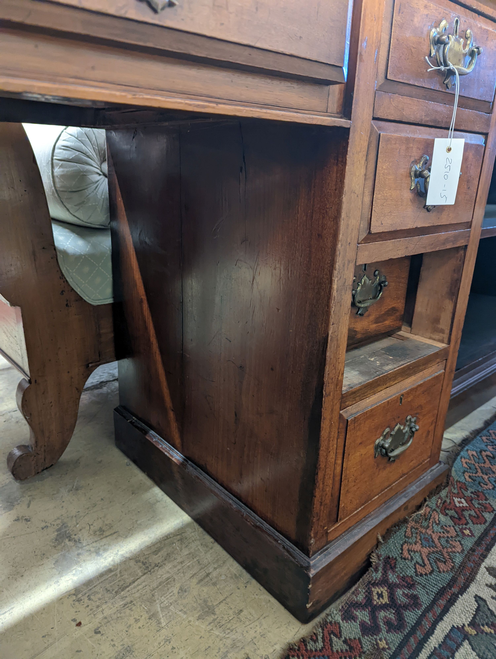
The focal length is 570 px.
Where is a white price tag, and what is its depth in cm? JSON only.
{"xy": [444, 171], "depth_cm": 75.9}
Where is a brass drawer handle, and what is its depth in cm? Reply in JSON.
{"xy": [452, 50], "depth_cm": 70.3}
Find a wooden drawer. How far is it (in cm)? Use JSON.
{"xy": [373, 427], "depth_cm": 81.7}
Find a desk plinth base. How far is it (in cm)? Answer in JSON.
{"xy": [256, 534], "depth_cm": 84.8}
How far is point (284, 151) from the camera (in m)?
0.692
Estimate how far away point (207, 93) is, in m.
0.525
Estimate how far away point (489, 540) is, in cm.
94.1
